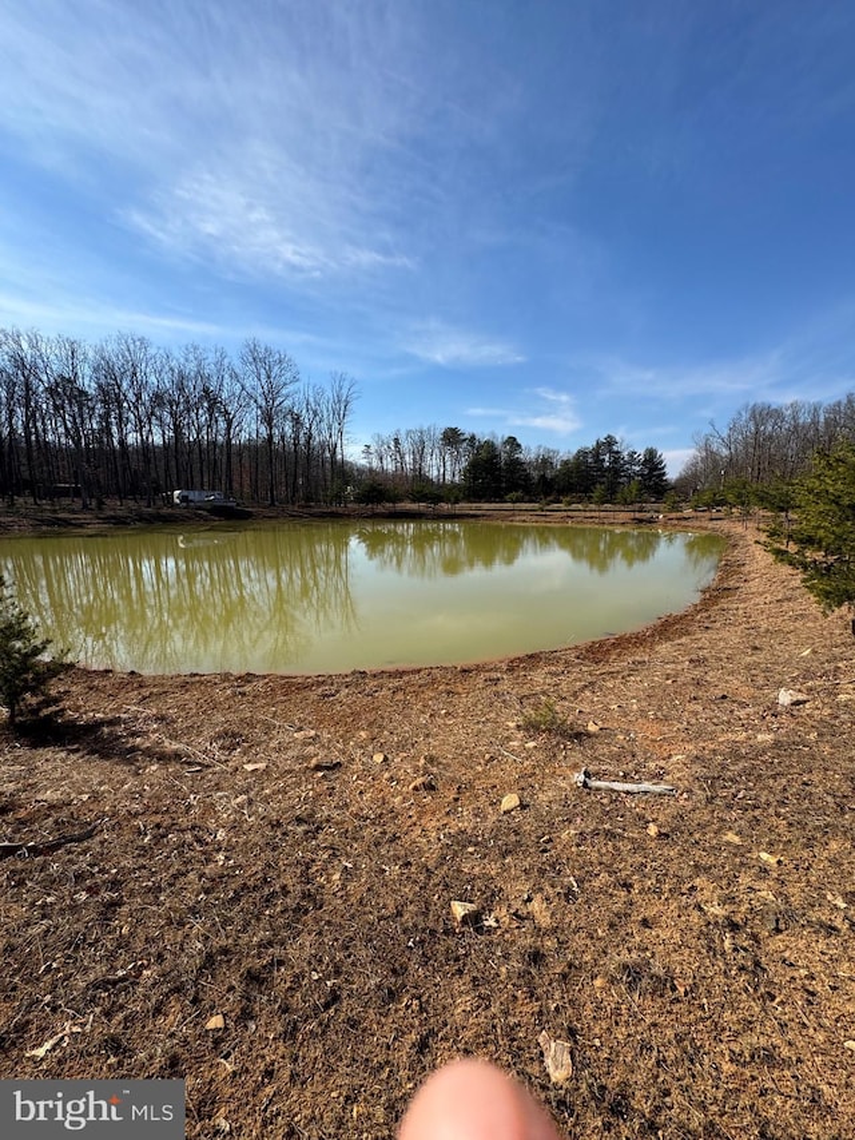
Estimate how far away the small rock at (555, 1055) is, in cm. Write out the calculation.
Edges: (545, 1032), (557, 1085)
Actual size ≈ 20.3 cm
Size in pixels = √((557 − 545)² + (1085 − 1032)²) = 54 px
Focal length ≈ 490 px
Distance = focal length × actual size ÷ size in pixels = 490 × 20.3 ÷ 54 = 184.2 cm
